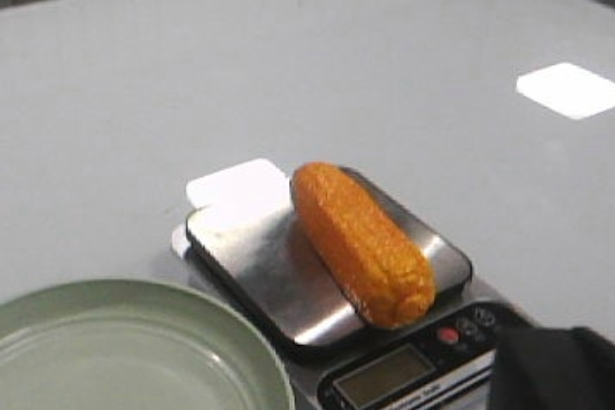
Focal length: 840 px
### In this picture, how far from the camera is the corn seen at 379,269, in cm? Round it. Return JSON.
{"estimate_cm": 44}

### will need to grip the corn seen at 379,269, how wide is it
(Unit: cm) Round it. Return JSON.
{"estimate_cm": 4}

